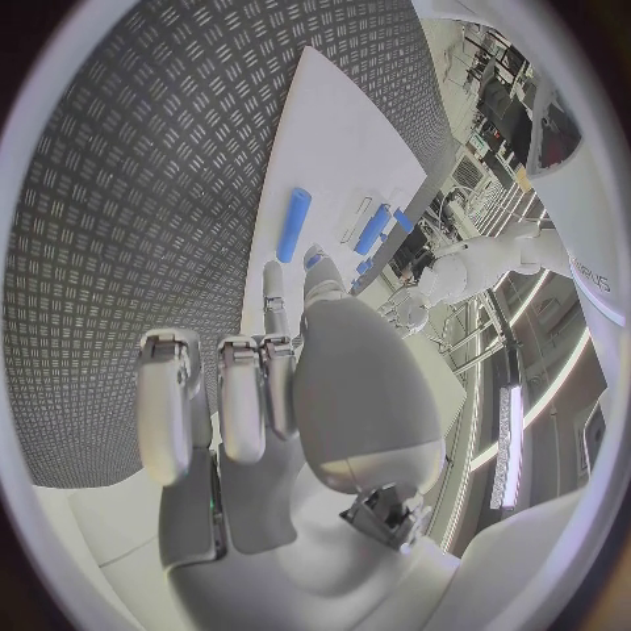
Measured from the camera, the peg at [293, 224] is 0.122 m away.
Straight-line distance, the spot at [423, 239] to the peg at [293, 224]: 1.992 m.
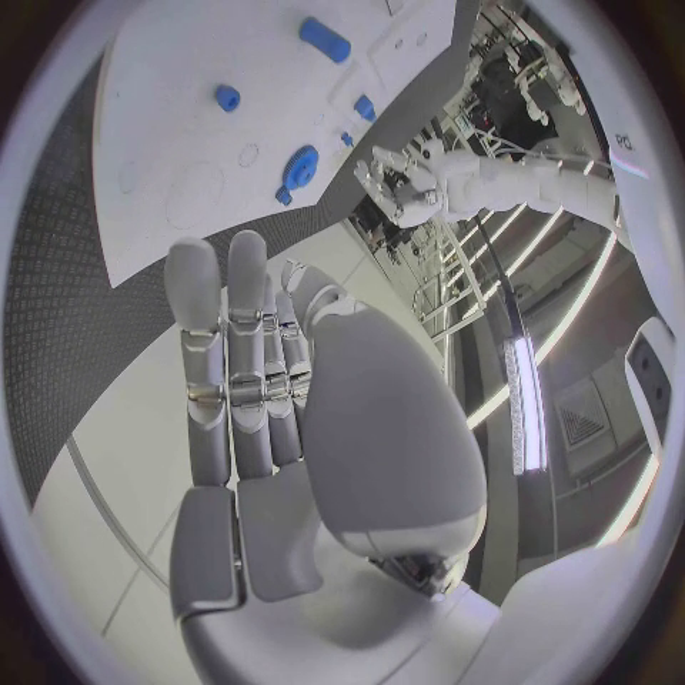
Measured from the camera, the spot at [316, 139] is 0.200 m away.
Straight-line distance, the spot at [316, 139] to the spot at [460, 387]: 2.748 m.
